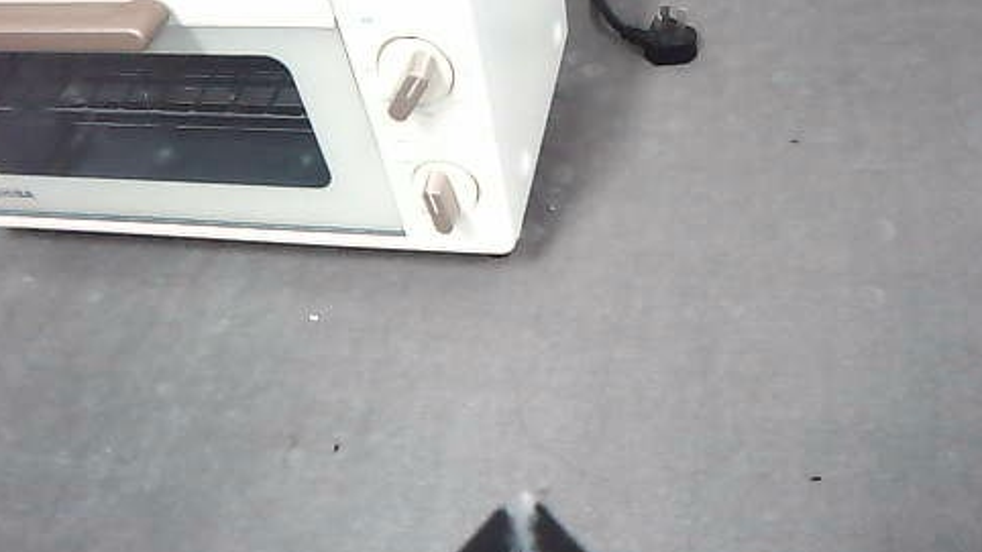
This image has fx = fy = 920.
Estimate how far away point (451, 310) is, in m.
0.539
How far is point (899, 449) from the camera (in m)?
0.456
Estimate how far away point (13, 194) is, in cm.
56.7
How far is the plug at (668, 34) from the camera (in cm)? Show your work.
Physical size ≈ 3.8 cm
Edges: (640, 34), (695, 34)
Size in the image = 695 - 640 = 55 px
Depth = focal length · physical size / size in the image = 920 · 3.8 / 55 = 63.6 cm
